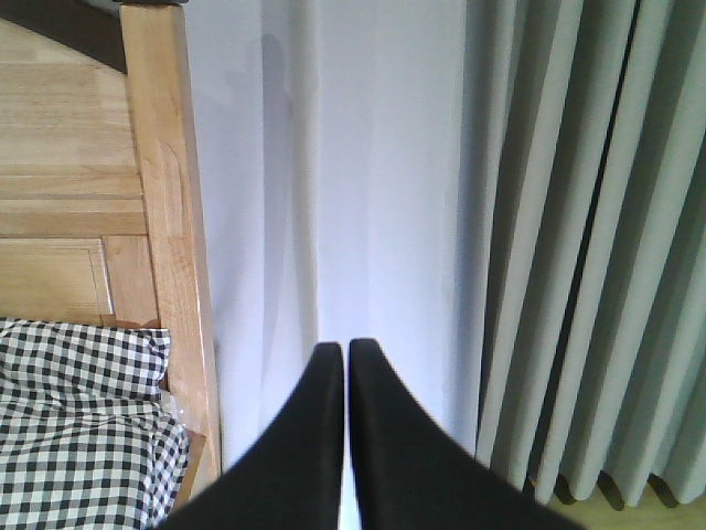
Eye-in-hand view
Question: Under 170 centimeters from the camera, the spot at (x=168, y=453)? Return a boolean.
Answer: True

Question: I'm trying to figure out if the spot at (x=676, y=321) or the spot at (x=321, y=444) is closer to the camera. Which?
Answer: The spot at (x=321, y=444).

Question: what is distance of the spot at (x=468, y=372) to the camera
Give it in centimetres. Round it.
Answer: About 106 centimeters.

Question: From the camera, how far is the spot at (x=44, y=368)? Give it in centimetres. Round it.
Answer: About 75 centimeters.

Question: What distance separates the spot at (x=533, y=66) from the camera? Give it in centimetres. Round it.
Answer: About 89 centimeters.

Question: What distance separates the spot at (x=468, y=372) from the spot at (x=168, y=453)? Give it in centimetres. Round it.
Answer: About 58 centimeters.

